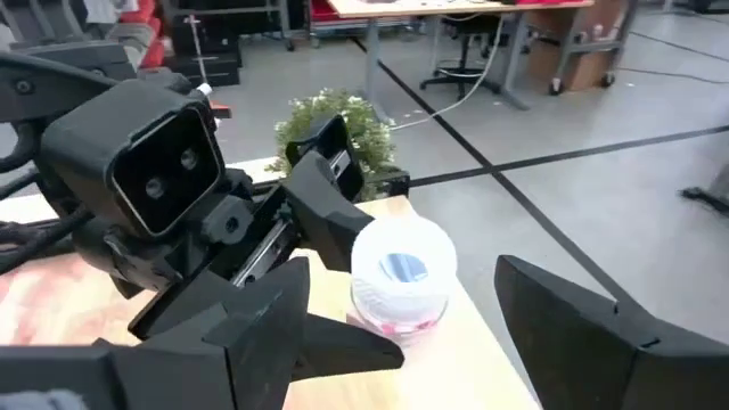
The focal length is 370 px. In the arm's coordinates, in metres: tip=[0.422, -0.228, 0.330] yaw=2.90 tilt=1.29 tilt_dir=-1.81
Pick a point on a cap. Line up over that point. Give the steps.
Cap: at (401, 264)
Where the gripper would land: (401, 269)
Offset right in the picture ≈ 0.000 m
Offset up in the picture ≈ 0.002 m
Picture right, in the arm's axes = (cos(yaw), sin(yaw)) = (cos(2.90), sin(2.90)) = (-0.971, 0.239)
Picture up, in the arm's axes = (-sin(yaw), cos(yaw)) = (-0.239, -0.971)
Move = offset right × picture right + offset up × picture up = 0.000 × (-0.971, 0.239) + 0.002 × (-0.239, -0.971) = (0.000, -0.002) m
Goal = tip + move = (0.422, -0.228) + (0.000, -0.002) = (0.422, -0.230) m
Length of the move = √(0.000² + (-0.002)²) = 0.002 m
Lined up before moving (within 0.02 m)? 0.002 < 0.02, so yes
